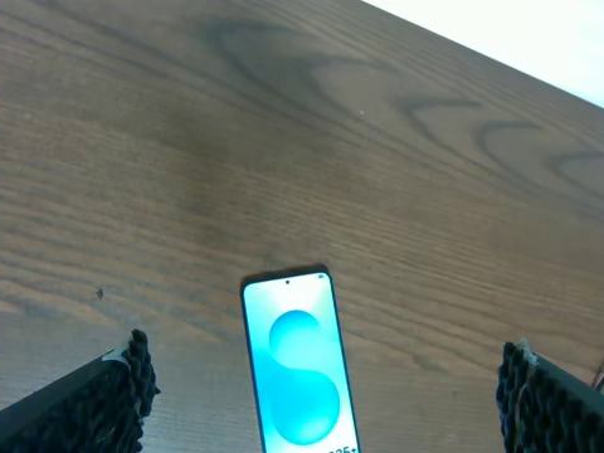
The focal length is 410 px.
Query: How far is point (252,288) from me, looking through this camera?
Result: 0.322 meters
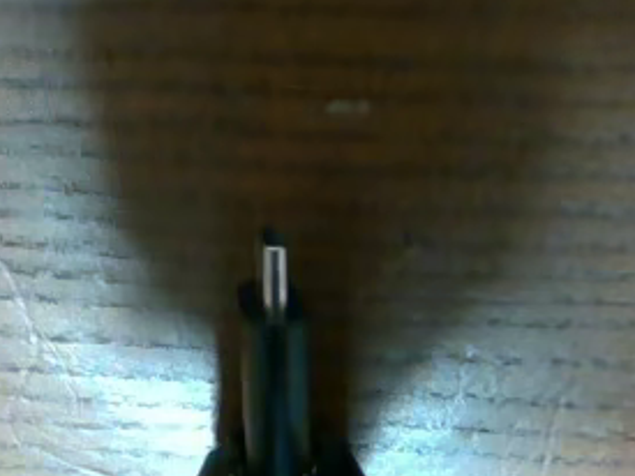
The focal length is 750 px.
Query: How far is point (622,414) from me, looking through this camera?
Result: 0.091 meters
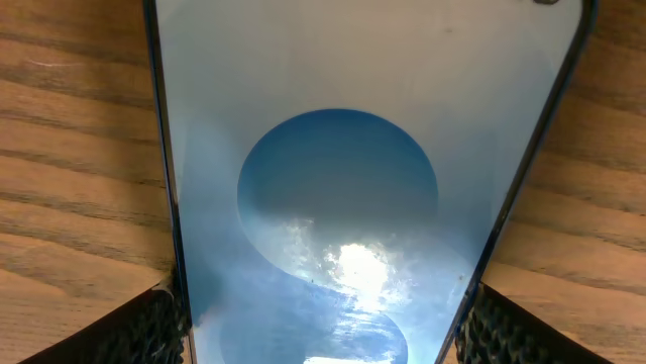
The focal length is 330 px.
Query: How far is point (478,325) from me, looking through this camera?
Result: 0.082 meters
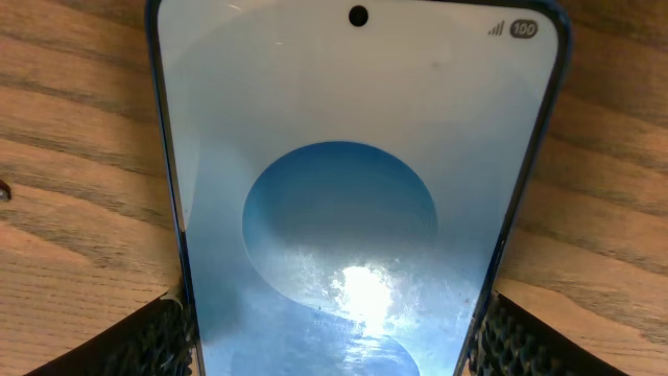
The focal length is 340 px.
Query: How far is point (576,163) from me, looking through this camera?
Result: 0.078 meters
